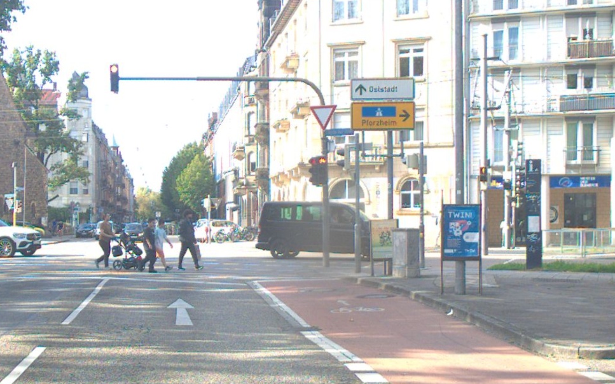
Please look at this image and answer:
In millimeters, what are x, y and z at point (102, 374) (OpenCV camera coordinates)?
(-1972, 1668, 9714)

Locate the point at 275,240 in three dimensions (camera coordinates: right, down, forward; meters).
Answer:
(-1.14, 1.64, 36.26)

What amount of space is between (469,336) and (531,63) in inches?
1896

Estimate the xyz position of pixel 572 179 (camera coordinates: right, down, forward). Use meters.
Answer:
(14.76, -0.65, 59.08)

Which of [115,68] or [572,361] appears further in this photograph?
[115,68]

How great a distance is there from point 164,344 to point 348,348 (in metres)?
2.16

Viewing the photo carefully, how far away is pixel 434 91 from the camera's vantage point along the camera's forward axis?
60.8 meters

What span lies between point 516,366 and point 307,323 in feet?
16.4

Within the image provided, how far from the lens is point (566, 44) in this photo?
59075mm

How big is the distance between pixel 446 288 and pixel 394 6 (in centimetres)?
4461

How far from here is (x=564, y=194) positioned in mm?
62680

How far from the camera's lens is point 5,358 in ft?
34.7

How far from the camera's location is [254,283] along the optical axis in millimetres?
23461

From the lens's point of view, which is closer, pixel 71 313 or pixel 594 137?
pixel 71 313

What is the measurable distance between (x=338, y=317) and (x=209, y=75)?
1711 centimetres

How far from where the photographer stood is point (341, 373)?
1001 cm

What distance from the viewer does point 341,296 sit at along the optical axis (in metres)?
19.0

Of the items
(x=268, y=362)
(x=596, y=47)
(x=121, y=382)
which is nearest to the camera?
(x=121, y=382)

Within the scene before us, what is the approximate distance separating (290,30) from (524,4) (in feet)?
61.7

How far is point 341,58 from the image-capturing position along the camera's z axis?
62.7 metres

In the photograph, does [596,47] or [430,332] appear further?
[596,47]

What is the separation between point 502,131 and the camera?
5991cm

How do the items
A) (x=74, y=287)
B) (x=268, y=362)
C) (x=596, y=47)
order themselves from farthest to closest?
(x=596, y=47)
(x=74, y=287)
(x=268, y=362)
